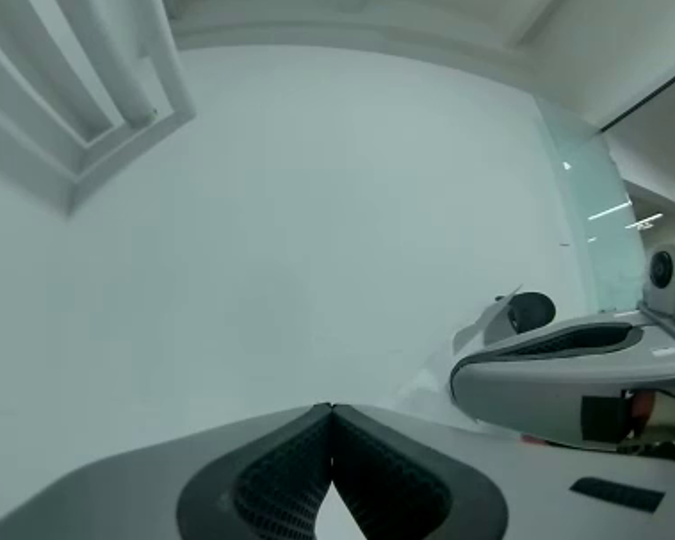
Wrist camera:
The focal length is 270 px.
**From where this photo was taken, how far away is the spot at pixel (367, 246)?
(A) 1025 millimetres
(B) 663 millimetres
(C) 1587 millimetres
(D) 428 millimetres**
A

**Estimate the depth separation of the spot at pixel (549, 286) relative to the spot at pixel (150, 205).
(A) 253 millimetres
(B) 53 millimetres
(C) 24 millimetres
(D) 116 millimetres**
A

**How far into the scene is the spot at pixel (177, 371), counting from the camera?
(A) 1305 millimetres
(B) 792 millimetres**
B

**Out of the spot at pixel (437, 84) and the spot at pixel (321, 122), which one is the farther away?
(A) the spot at pixel (321, 122)
(B) the spot at pixel (437, 84)**
B

**Next, the distance between the spot at pixel (232, 61) and the spot at pixel (150, 205).
(A) 1318 millimetres
(B) 613 millimetres
(C) 418 millimetres
(D) 899 millimetres**
D

**I'd like the distance from the camera to the spot at pixel (232, 61).
(A) 1158 millimetres
(B) 356 millimetres
(C) 642 millimetres
(D) 2090 millimetres**
A

